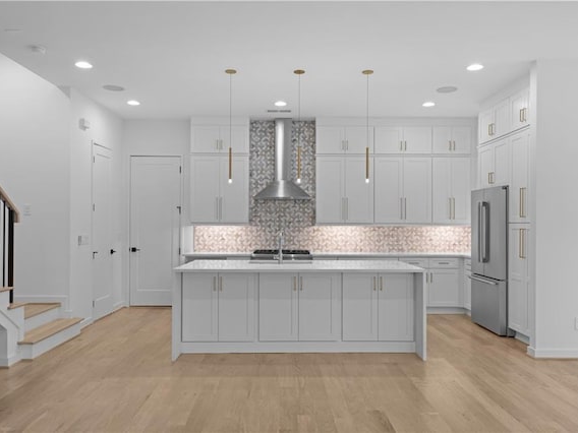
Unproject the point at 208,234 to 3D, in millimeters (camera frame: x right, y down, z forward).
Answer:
(-1309, 288, 7762)

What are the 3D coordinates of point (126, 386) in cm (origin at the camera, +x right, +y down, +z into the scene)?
(-132, 139, 391)

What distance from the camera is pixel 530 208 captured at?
4.88 meters

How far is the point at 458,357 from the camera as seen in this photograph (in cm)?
476

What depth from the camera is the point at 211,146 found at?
24.3 ft

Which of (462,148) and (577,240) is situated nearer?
(577,240)

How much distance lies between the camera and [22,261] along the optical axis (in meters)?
5.71

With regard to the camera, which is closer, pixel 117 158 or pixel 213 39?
pixel 213 39

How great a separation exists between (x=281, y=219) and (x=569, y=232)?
4149mm

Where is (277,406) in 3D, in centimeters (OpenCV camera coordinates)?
(-8, 138, 348)

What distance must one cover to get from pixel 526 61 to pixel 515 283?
2398 mm

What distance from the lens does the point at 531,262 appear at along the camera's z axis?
4.82 meters

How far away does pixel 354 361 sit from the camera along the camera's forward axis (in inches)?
181

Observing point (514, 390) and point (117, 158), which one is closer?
point (514, 390)

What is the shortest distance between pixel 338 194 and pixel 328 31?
12.0 feet

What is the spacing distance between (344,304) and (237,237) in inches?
127

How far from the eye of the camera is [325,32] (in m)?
4.01

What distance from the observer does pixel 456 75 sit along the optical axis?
5.26 m

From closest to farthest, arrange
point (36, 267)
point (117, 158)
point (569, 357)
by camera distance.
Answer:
point (569, 357)
point (36, 267)
point (117, 158)

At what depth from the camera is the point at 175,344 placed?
4.68 m

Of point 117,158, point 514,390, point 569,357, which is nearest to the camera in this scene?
point 514,390

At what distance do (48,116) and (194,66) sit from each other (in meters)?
2.06

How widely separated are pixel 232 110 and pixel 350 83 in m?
2.09
